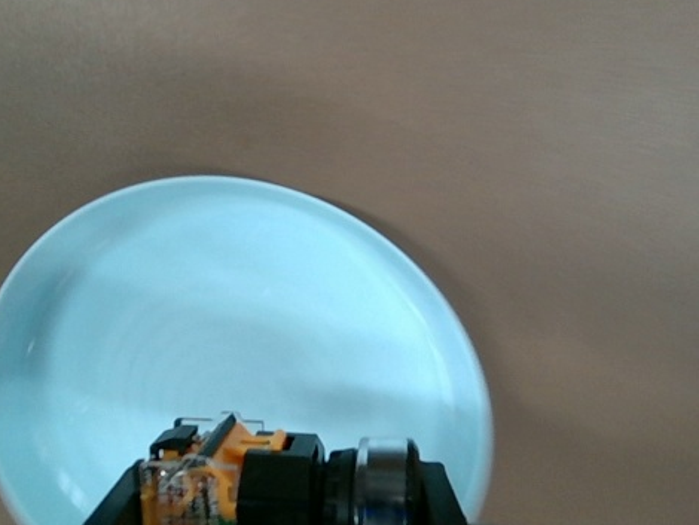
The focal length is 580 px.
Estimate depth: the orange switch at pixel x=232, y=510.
Roughly 128 millimeters
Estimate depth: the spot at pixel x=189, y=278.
Roughly 210 millimeters
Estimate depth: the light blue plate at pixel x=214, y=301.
Roughly 212 millimeters
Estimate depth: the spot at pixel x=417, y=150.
Roughly 197 millimeters
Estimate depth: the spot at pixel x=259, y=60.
Roughly 192 millimeters
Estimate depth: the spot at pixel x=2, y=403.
Roughly 212 millimeters
